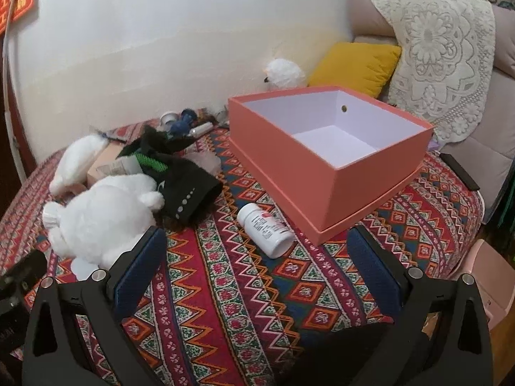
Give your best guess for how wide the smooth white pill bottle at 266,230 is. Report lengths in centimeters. 4.5 centimeters.
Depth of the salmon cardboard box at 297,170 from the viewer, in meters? 0.294 meters.
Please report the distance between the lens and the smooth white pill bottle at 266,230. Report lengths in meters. 0.276 meters.
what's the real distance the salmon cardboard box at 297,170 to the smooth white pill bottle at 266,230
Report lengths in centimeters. 9.1 centimeters.
